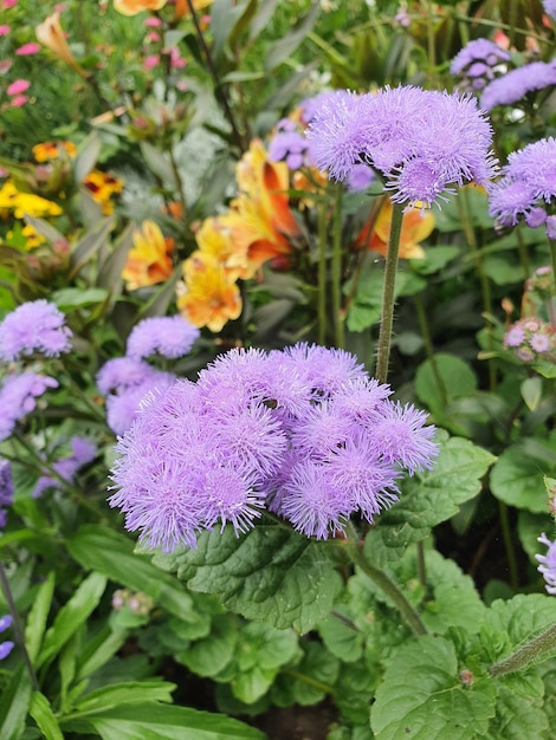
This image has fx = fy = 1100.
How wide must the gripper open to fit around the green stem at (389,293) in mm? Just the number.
3
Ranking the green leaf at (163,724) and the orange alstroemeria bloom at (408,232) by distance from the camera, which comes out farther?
orange alstroemeria bloom
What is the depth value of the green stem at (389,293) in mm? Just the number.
275
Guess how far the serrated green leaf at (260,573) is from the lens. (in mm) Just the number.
277
